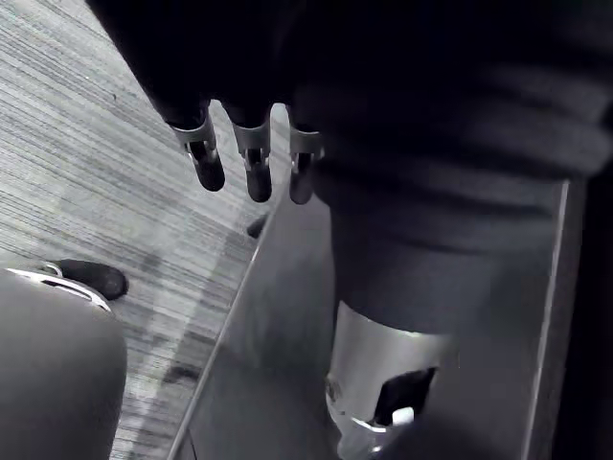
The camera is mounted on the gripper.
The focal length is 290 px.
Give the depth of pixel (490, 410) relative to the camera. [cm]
8.5 cm
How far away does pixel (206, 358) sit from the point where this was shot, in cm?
58.6 cm
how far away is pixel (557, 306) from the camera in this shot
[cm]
8.1 cm
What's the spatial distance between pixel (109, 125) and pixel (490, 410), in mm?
658 mm
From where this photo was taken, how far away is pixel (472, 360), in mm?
95 mm
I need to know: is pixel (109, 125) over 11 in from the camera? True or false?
true
